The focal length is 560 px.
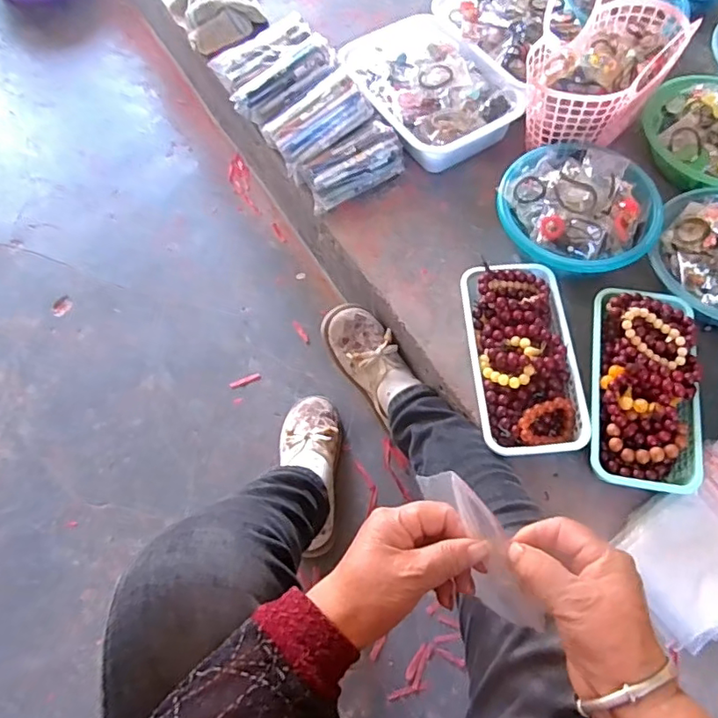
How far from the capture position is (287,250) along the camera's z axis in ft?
3.555

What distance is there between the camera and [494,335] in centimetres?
70.4

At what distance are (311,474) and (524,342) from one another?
0.328 metres

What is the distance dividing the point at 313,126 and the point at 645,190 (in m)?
0.491

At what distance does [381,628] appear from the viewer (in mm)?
333

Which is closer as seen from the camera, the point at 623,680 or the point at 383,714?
the point at 623,680

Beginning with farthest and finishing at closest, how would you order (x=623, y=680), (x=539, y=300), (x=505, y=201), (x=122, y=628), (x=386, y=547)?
(x=505, y=201), (x=539, y=300), (x=122, y=628), (x=386, y=547), (x=623, y=680)

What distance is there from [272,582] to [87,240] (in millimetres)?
889

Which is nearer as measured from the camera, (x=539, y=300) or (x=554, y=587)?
(x=554, y=587)

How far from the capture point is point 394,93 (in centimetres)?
89.3

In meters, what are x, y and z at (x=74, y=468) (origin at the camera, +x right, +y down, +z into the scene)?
(-0.430, 0.171, 0.908)

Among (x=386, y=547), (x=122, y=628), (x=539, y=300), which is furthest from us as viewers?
(x=539, y=300)

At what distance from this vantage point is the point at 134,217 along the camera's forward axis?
3.691 ft

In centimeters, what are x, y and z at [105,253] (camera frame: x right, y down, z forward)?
(-45.7, -19.1, 109.3)

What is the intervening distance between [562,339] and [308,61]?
566 mm

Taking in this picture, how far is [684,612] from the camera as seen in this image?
22.48 inches

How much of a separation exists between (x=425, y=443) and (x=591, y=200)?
0.400 m

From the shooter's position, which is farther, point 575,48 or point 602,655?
point 575,48

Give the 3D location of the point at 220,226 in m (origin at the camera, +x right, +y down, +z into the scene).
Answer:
(-0.257, -0.251, 1.113)

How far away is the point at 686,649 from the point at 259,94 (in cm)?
94.0

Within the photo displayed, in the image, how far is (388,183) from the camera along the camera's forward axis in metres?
0.898

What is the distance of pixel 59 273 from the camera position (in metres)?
1.085

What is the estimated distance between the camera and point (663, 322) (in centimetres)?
64.7
